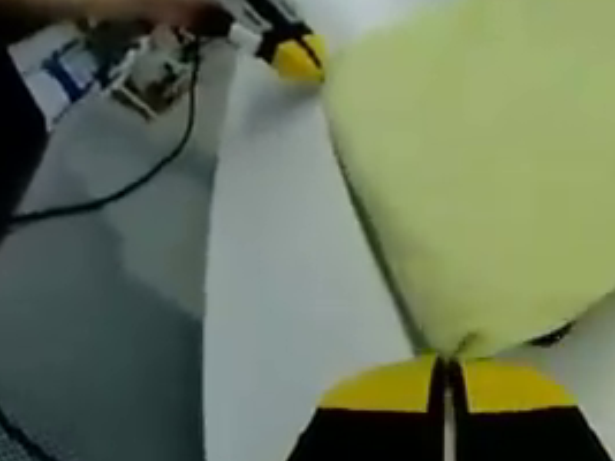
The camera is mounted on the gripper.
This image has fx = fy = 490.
Estimate how far from the lens the spot at pixel column 570, row 280 is.
A: 7.0 centimetres
B: 13.9 centimetres
-> B
Estimate the camera's range to the spot at pixel column 93, row 14.
A: 14.5 centimetres
B: 45.9 centimetres
C: 25.8 centimetres
-> B
Depth of the spot at pixel column 438, row 210 from the viewer?
A: 13.0 centimetres
B: 20.5 centimetres
-> B
